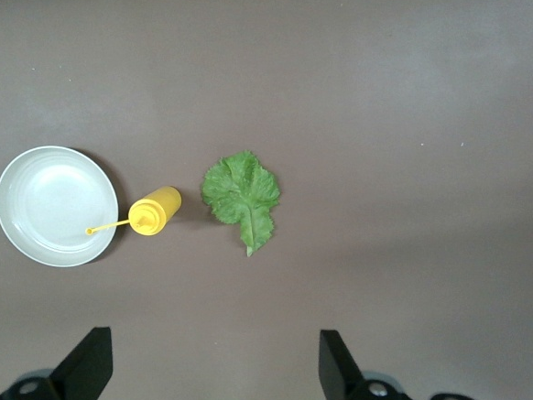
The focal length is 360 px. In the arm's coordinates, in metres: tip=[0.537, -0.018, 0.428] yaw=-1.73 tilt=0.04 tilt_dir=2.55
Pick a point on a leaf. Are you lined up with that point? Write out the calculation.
Leaf: at (241, 191)
Where the gripper would land: (237, 206)
Gap right in the picture ≈ 0.005 m
Gap up in the picture ≈ 0.023 m
Picture right, in the arm's axes = (cos(yaw), sin(yaw)) = (cos(-1.73), sin(-1.73)) = (-0.159, -0.987)
Picture up, in the arm's axes = (-sin(yaw), cos(yaw)) = (0.987, -0.159)
Move = gap right × picture right + gap up × picture up = 0.005 × (-0.159, -0.987) + 0.023 × (0.987, -0.159) = (0.022, -0.009) m
New position = tip + move = (0.537, -0.018) + (0.022, -0.009) = (0.559, -0.027) m
Length of the move = √(0.022² + (-0.009)²) = 0.024 m
Lined up (within 0.02 m)? 0.024 ≥ 0.02, so no
